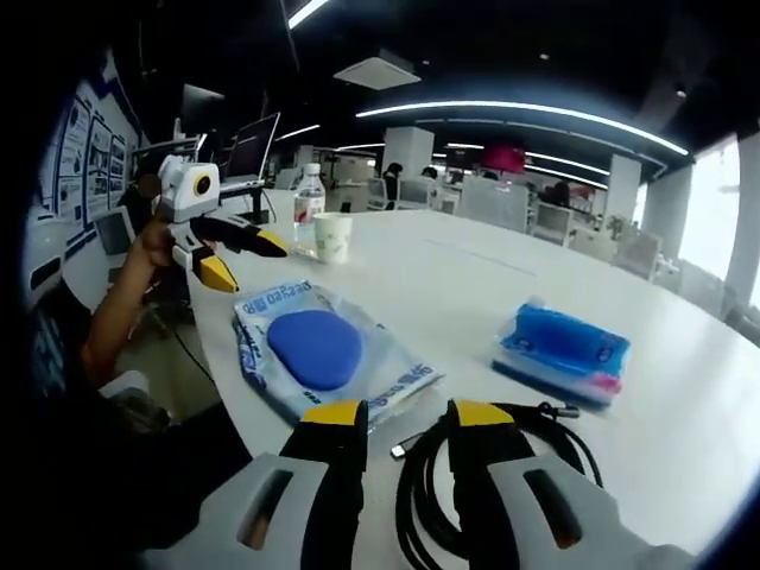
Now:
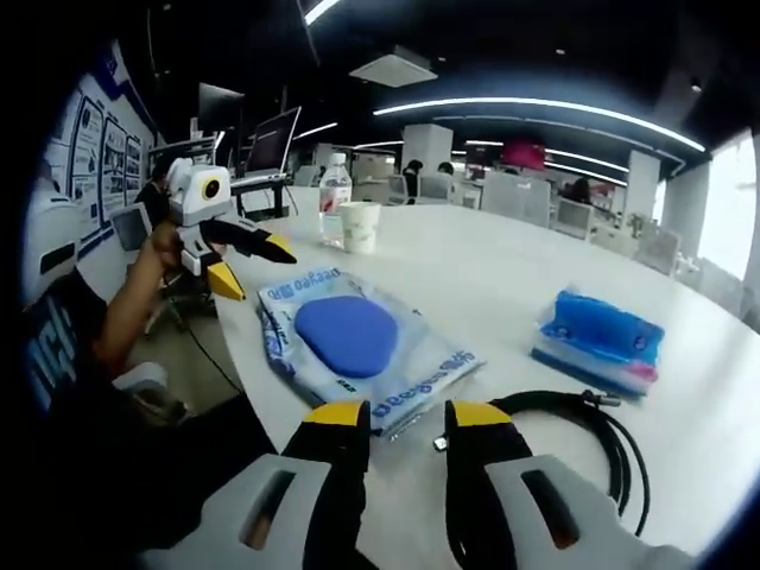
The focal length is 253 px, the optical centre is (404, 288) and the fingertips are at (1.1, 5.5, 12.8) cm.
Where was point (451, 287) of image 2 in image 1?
[418, 299]
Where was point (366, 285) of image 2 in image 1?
[334, 298]
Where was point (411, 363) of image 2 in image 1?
[373, 377]
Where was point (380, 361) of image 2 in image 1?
[344, 374]
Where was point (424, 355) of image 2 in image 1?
[385, 369]
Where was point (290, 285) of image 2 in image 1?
[263, 299]
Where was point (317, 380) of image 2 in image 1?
[286, 392]
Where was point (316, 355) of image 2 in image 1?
[286, 368]
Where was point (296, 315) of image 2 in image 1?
[268, 329]
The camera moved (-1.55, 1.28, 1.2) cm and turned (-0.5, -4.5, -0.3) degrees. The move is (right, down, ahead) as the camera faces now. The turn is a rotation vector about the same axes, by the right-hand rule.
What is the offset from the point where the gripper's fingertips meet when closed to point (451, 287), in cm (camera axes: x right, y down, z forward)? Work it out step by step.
In image 1: (418, 299)
Lens distortion: too large to triangulate
Depth ≈ 33.2 cm
Right of the camera = (x - centre x) * depth / focal length = (451 - 404) * 33.2 / 253 = 6.2 cm
Down from the camera = (y - centre y) * depth / focal length = (287 - 288) * 33.2 / 253 = -0.1 cm
From the fingertips = (right, down, depth) - fingertips = (6.2, -0.1, 33.2) - (1.1, 5.5, 12.8) = (5.1, -5.6, 20.4) cm
Between the fingers? no
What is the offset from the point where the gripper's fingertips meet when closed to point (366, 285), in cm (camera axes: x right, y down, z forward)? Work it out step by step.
In image 1: (334, 298)
Lens distortion: too large to triangulate
Depth ≈ 26.9 cm
Right of the camera = (x - centre x) * depth / focal length = (366 - 404) * 26.9 / 253 = -4.0 cm
Down from the camera = (y - centre y) * depth / focal length = (285 - 288) * 26.9 / 253 = -0.3 cm
From the fingertips = (right, down, depth) - fingertips = (-4.0, -0.3, 26.9) - (1.1, 5.5, 12.8) = (-5.1, -5.8, 14.1) cm
Between the fingers? no
